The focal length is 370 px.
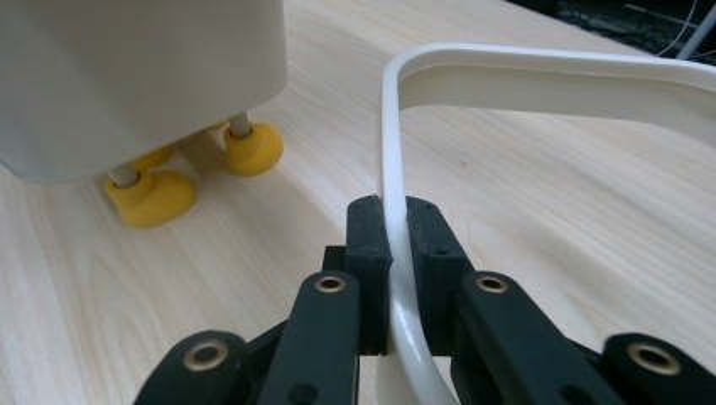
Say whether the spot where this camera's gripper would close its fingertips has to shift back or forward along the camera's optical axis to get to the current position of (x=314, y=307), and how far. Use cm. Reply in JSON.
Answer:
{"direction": "back", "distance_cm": 4.9}

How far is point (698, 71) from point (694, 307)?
0.129 meters

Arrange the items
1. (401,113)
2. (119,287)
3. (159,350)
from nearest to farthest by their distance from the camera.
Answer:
(159,350), (119,287), (401,113)

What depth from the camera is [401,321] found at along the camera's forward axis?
7.5cm

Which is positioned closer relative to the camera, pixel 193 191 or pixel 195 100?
pixel 195 100

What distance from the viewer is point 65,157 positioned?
5.88 inches

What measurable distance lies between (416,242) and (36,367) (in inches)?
8.06

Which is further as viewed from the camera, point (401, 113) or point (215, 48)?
point (401, 113)

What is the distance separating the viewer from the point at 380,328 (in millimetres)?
78

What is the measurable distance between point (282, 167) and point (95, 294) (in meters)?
0.136

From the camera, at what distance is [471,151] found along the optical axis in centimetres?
28.5

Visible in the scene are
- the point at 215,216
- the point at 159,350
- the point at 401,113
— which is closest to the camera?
the point at 159,350

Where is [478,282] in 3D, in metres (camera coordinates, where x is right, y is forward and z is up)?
(0.023, 0.070, -0.015)

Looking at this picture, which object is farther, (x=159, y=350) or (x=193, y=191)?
(x=193, y=191)

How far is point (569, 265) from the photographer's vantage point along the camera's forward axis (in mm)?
220

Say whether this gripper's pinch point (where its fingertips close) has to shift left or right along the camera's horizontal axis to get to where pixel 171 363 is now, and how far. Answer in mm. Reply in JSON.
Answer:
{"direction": "left", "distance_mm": 36}

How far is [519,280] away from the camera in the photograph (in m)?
0.212

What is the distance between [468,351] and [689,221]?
0.881ft

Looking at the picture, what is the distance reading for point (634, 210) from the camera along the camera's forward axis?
0.249 meters

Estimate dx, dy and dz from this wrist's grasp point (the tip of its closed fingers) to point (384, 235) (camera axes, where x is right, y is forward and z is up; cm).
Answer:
(-0.3, -2.6, -0.1)

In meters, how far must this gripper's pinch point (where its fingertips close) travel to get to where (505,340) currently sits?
0.061

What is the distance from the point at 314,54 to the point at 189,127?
23.5 centimetres

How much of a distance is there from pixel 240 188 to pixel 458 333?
0.211 meters

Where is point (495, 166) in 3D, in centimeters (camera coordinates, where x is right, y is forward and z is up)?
(10.4, 27.5, 2.7)

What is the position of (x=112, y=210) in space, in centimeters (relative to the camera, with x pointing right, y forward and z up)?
(-16.0, 23.9, -0.5)

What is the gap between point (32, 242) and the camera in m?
0.221

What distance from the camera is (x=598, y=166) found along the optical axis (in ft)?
0.911
